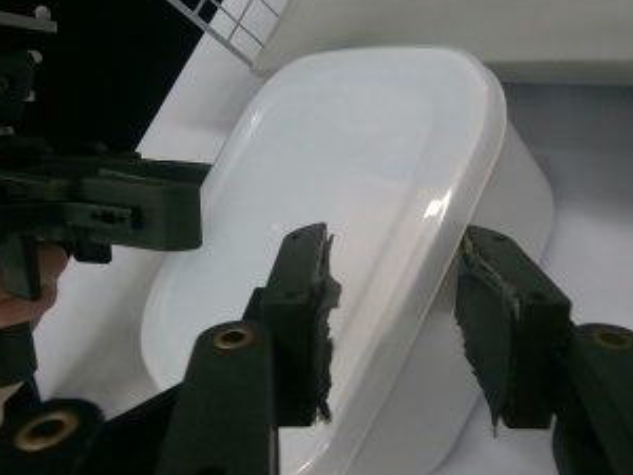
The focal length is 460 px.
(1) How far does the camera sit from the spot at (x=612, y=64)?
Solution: 0.138 metres
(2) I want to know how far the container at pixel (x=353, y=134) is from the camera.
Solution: 0.133 metres
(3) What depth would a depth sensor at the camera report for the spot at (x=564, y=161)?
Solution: 0.149 metres
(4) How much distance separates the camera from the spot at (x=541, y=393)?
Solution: 0.070 metres
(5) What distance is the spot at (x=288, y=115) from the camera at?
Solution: 0.162 metres
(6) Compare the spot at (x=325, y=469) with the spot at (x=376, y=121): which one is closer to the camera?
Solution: the spot at (x=325, y=469)
